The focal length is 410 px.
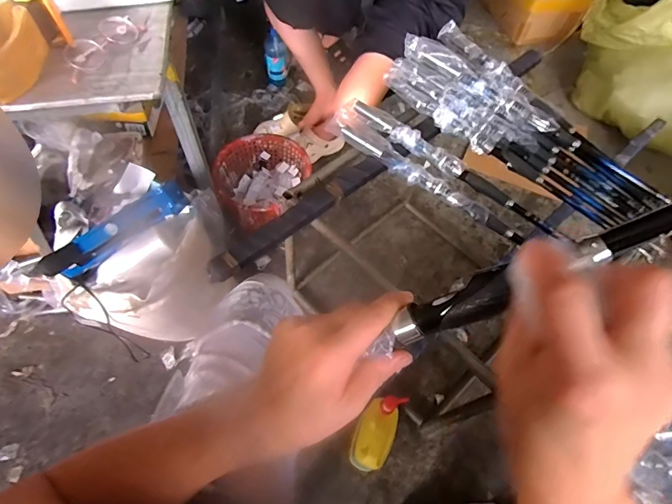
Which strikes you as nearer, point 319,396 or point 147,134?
point 319,396

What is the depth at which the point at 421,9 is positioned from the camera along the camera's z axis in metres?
1.081

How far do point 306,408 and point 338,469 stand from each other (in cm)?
85.2

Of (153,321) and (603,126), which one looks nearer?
(153,321)

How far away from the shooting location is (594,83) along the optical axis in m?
1.628

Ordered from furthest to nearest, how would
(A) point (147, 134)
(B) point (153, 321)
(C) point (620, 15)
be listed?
(C) point (620, 15), (A) point (147, 134), (B) point (153, 321)

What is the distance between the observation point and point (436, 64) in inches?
37.49

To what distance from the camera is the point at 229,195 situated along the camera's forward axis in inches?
50.19

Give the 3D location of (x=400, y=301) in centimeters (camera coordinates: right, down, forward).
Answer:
(4.5, 3.5, 29.0)

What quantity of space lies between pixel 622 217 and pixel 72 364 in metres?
1.368

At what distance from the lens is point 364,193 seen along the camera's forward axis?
144.4 centimetres

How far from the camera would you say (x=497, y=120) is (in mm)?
901

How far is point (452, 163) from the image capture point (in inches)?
32.30

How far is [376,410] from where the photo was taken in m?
0.911

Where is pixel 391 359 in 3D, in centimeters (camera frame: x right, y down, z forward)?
(3.8, 7.5, 28.7)

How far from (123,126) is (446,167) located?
1036mm

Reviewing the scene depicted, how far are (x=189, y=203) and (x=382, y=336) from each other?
0.737 meters

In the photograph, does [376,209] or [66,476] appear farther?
[376,209]

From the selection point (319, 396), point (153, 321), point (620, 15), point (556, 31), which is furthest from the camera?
point (556, 31)

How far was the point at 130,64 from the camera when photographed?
0.540m

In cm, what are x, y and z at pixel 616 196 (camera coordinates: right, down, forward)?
(54.1, -10.8, 82.9)

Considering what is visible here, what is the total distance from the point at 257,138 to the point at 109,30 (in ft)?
2.227
